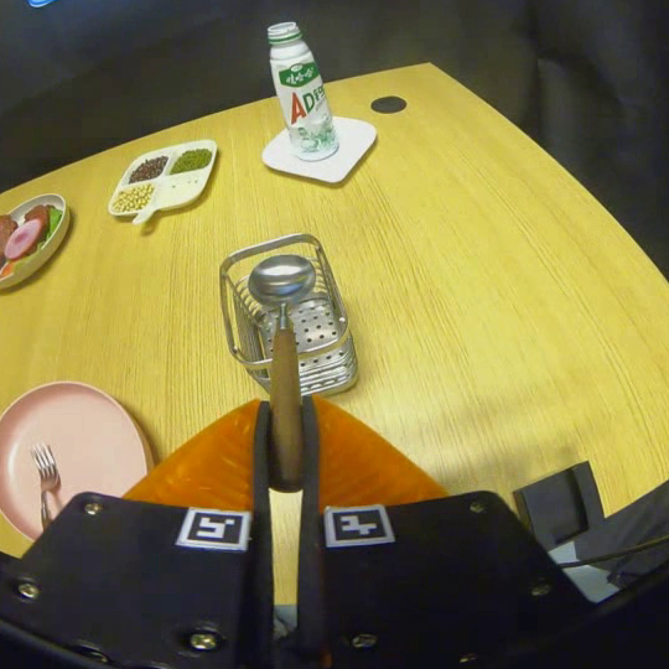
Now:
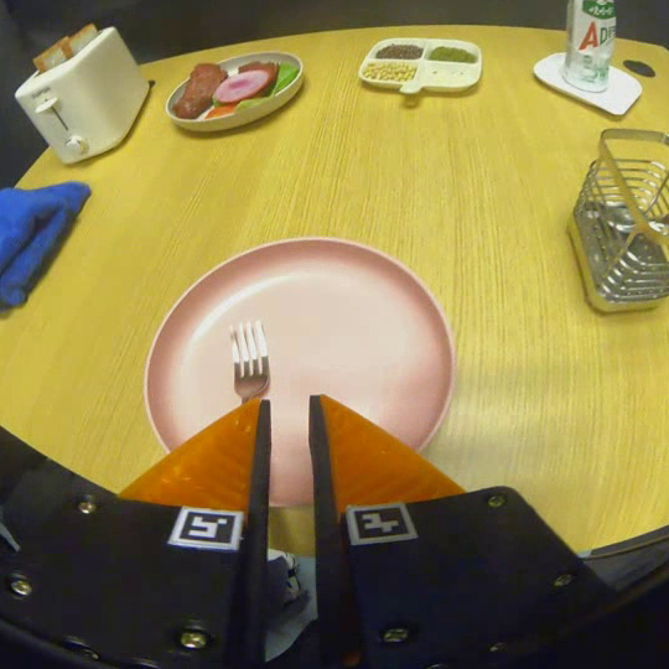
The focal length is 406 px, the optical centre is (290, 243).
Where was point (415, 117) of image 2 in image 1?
[150, 242]
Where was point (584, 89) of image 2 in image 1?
[310, 161]
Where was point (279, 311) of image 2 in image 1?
[53, 439]
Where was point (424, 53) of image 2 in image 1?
[168, 166]
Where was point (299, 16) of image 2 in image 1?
[75, 141]
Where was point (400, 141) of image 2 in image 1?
[136, 272]
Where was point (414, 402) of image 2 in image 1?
hidden
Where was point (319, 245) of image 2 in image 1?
[62, 388]
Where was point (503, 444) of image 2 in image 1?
hidden
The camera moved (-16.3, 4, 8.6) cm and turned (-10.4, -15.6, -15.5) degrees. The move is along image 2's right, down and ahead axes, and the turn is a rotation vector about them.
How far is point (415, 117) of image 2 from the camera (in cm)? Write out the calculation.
In image 1: (150, 242)
Lens distortion: too large to triangulate
Depth ~ 42.0 cm
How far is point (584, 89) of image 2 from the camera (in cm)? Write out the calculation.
In image 1: (310, 161)
Lens distortion: too large to triangulate
Depth ~ 36.5 cm
